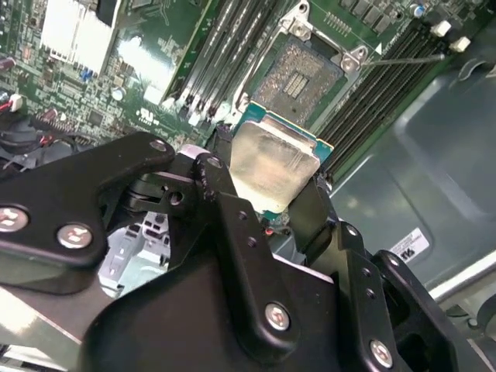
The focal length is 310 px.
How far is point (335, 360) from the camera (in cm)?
6.8
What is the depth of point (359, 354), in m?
0.064
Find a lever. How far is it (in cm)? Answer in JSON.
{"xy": [402, 60], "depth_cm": 22.9}
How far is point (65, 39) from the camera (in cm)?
22.2
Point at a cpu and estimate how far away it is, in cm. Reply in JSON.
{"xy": [272, 165], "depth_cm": 14.4}
